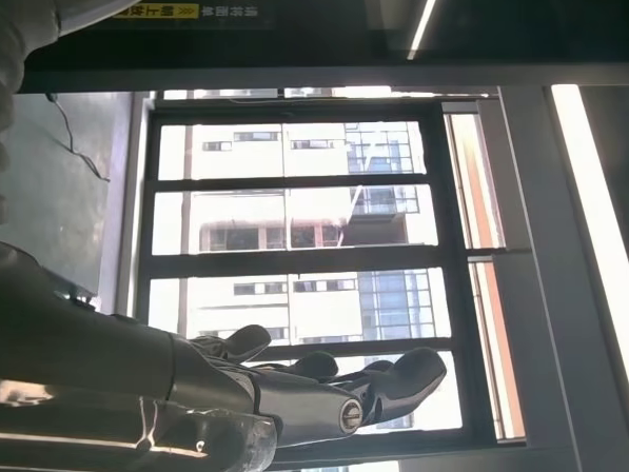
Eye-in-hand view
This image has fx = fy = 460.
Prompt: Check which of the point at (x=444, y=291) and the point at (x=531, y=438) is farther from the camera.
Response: point at (x=444, y=291)

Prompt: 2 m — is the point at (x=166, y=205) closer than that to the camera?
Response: No

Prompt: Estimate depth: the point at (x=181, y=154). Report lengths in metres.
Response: 2.95

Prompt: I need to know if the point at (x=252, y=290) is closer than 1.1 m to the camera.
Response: No

